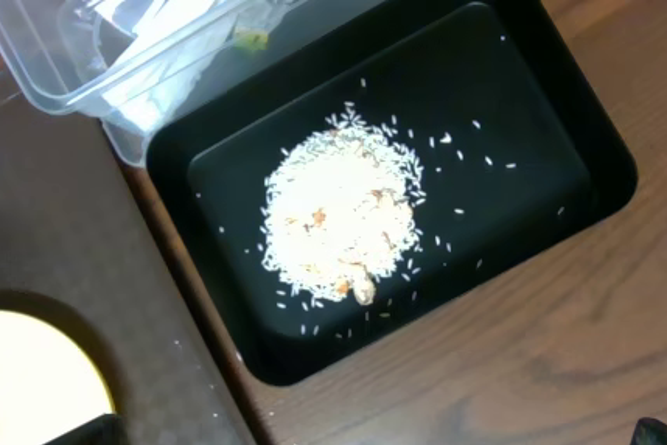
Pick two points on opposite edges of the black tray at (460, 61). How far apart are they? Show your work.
Real span ~ 27.8 cm
Edges: (199, 268), (576, 66)
Span in the image = sqrt((576 - 199)**2 + (268 - 66)**2) = 428 px
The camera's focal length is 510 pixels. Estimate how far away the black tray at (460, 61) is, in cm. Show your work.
Depth = focal length * real span / span in the image = 510 * 27.8 / 428 = 33.1 cm
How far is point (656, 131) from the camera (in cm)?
34.1
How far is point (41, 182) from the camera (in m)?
0.369
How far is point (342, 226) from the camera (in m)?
0.350
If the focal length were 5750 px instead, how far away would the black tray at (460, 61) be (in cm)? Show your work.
Depth = focal length * real span / span in the image = 5750 * 27.8 / 428 = 373.5 cm
